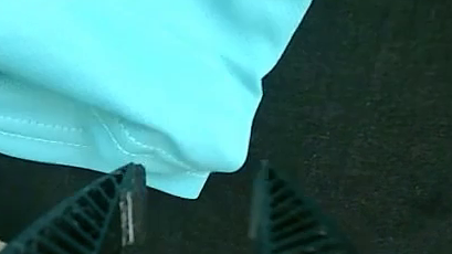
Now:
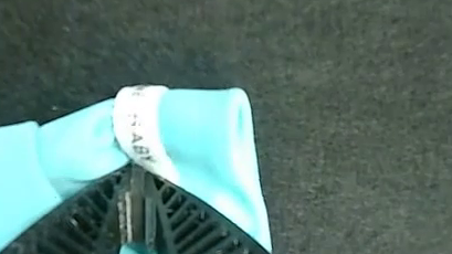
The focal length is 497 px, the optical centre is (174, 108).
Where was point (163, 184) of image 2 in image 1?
moved
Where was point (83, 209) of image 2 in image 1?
on the gripper
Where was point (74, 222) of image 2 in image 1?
on the gripper
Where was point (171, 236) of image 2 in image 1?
on the gripper
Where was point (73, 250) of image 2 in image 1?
on the gripper
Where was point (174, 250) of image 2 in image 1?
on the gripper
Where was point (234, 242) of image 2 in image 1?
on the gripper
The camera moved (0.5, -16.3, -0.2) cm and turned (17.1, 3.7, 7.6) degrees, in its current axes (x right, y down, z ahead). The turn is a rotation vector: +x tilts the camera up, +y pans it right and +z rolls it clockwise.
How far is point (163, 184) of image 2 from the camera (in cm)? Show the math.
Match in image 1: it moved, so can't triangulate
Estimated depth ≈ 12.7 cm
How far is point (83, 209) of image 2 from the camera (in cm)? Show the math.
Match in image 1: it moves with the camera, so can't triangulate
Estimated depth ≈ 11.4 cm
